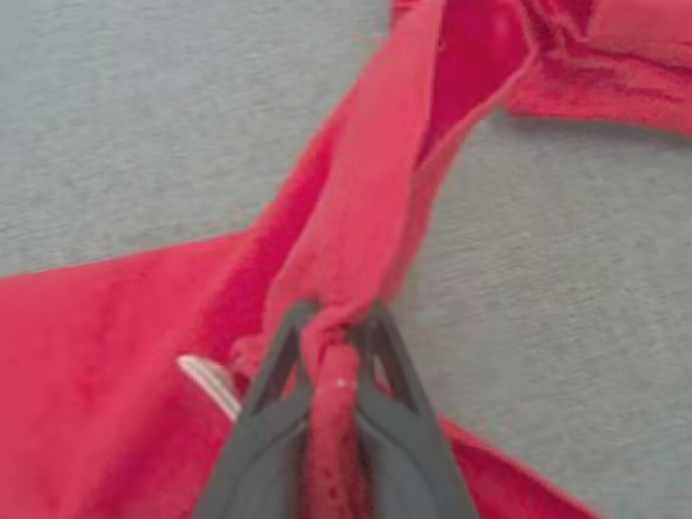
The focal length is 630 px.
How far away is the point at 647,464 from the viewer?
6.30 inches

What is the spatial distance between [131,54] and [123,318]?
0.10m

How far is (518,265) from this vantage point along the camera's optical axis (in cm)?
18.4

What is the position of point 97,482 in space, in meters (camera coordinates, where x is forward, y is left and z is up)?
(0.152, 0.061, -0.055)

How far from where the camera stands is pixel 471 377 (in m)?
0.17

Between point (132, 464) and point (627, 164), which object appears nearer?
point (132, 464)

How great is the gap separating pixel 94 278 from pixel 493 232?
11.8 cm

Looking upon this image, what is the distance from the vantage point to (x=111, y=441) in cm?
15.6

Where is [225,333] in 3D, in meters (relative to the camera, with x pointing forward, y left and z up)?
(0.161, 0.031, -0.019)

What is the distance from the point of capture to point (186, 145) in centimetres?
20.5

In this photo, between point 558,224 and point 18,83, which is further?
point 18,83

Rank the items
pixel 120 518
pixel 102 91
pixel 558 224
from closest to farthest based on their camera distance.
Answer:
pixel 120 518
pixel 558 224
pixel 102 91

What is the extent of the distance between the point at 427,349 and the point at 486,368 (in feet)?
0.06

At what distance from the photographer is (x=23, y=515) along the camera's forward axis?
153mm

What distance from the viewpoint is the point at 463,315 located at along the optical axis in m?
0.18

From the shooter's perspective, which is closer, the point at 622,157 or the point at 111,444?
the point at 111,444

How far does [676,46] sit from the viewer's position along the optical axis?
0.574 feet

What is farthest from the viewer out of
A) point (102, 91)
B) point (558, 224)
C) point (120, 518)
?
point (102, 91)

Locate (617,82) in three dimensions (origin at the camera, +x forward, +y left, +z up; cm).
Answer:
(18.0, -7.7, 5.0)

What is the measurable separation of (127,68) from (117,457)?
13.5 centimetres

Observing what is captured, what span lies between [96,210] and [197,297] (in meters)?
0.05

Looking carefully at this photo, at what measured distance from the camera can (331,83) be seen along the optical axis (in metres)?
0.22

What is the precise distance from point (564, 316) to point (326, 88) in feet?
0.35
